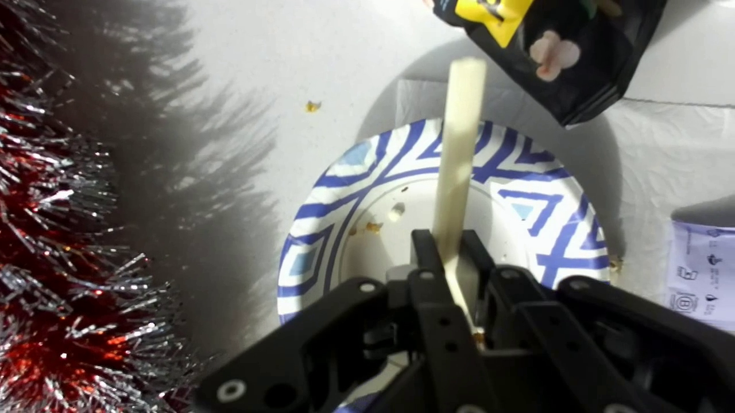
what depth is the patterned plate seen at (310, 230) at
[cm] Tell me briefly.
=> 17.7 cm, roughly.
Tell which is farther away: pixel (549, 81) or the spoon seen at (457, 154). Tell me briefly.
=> Pixel (549, 81), by depth.
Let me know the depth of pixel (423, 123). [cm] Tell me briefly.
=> I'd say 17.7 cm.
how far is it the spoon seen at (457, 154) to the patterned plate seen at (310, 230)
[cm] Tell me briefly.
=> About 6.9 cm.
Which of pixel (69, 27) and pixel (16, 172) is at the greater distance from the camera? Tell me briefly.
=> That's pixel (69, 27).
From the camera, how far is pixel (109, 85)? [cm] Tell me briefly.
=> Roughly 20.2 cm from the viewpoint.
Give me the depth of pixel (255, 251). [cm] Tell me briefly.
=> Approximately 21.0 cm.
